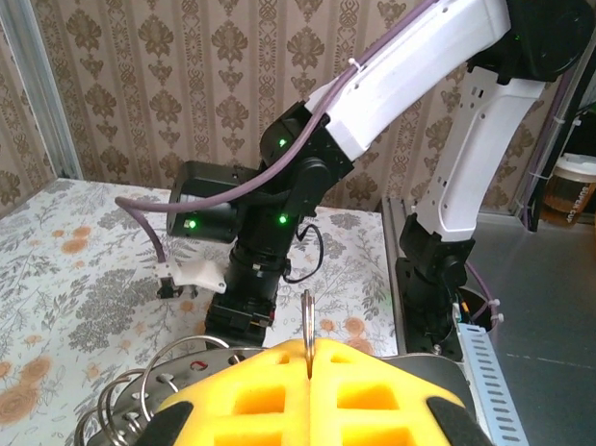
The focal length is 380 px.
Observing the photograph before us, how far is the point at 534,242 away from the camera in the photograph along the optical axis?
716mm

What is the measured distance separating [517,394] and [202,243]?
513mm

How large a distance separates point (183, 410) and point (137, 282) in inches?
22.16

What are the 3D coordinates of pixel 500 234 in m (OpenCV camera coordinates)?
(0.401, 0.022, 0.736)

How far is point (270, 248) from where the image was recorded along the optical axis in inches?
14.07

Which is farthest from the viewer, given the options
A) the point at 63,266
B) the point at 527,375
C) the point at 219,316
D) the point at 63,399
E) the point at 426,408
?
the point at 63,266

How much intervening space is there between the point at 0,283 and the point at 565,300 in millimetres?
871

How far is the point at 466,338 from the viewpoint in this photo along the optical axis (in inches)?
20.39

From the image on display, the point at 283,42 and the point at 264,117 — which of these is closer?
the point at 283,42

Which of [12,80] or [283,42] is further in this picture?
[12,80]

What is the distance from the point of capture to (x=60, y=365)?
452 mm

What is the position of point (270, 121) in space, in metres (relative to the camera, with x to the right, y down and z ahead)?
(-0.057, -0.206, 0.762)

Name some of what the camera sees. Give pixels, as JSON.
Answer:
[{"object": "keyring", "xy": [308, 321]}]

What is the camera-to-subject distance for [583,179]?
2.304 ft

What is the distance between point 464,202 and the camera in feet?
1.416

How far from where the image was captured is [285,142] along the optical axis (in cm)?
32.4

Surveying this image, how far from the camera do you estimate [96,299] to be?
542 millimetres

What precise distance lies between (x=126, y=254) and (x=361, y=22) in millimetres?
563
